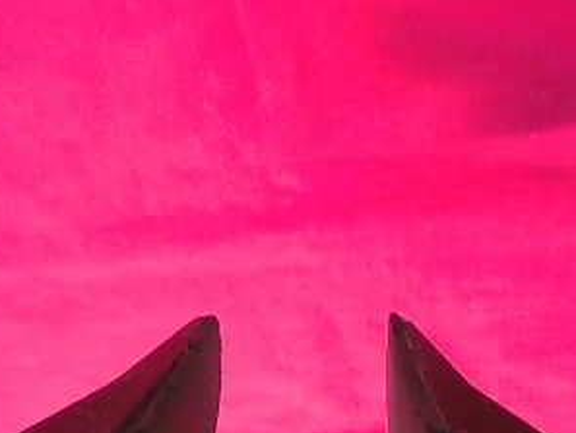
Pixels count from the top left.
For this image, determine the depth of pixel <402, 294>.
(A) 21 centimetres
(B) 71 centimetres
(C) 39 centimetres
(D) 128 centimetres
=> A
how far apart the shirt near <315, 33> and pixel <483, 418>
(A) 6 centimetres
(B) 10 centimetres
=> B
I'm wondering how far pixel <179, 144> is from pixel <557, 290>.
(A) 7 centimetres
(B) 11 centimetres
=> B
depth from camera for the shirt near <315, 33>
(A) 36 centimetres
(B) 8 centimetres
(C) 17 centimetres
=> C
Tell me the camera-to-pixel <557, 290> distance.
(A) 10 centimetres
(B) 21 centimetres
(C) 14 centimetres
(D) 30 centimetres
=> B
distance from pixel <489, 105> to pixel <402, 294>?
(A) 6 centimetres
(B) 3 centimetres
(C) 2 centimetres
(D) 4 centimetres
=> A
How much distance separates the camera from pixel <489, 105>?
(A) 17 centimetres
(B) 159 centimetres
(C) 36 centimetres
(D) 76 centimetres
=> A
